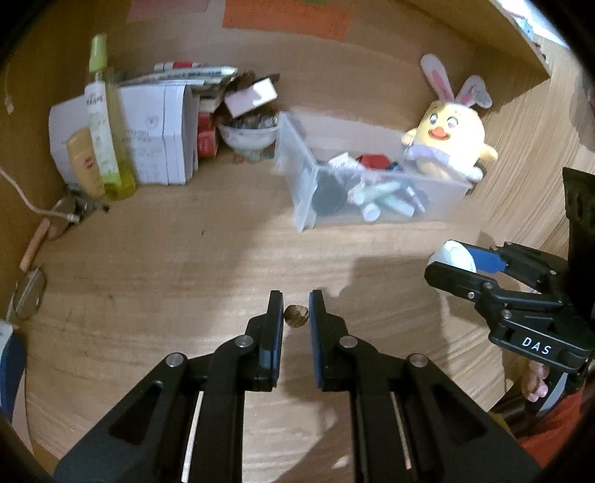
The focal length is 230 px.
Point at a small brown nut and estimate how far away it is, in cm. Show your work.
Position in the image: (296, 316)
Endpoints: (296, 304), (296, 328)
Span in pixels = 328 - 304 = 24 px
True span ≈ 1.4 cm
Depth = focal length * true span / span in pixels = 230 * 1.4 / 24 = 13.4 cm
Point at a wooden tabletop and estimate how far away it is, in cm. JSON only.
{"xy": [185, 279], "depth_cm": 17.9}
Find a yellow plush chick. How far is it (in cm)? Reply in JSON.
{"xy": [448, 143], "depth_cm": 32.0}
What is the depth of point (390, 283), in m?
0.210
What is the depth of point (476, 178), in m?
0.310
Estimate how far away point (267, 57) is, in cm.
28.7
